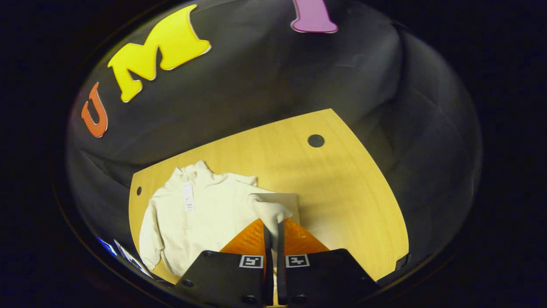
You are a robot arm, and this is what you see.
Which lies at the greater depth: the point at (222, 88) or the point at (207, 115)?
point at (207, 115)

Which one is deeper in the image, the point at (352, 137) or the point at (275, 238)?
point at (352, 137)

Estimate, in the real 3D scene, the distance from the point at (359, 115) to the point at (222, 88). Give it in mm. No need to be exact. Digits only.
585

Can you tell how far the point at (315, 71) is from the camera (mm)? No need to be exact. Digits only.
374

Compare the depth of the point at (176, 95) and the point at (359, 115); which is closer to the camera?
point at (176, 95)

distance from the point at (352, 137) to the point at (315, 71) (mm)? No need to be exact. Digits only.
275

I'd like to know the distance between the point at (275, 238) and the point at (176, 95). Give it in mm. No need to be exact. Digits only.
472

